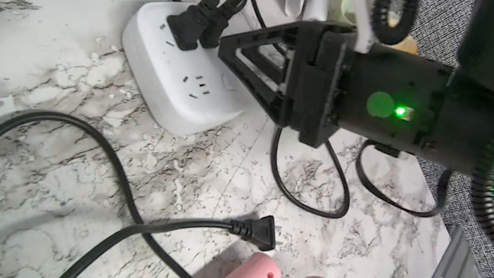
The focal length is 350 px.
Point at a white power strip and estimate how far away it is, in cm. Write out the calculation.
Pixel: (193, 93)
Edges: (141, 94), (206, 49)
Span in pixels = √((206 - 141)² + (94 - 49)²) = 79 px
Actual span ≈ 6.4 cm
Distance from the camera = focal length · actual span / span in pixels = 350 · 6.4 / 79 = 28.4 cm
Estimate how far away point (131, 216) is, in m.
0.229
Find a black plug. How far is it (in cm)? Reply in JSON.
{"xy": [255, 229], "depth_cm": 28.4}
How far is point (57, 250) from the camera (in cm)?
19.4
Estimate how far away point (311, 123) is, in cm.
21.9
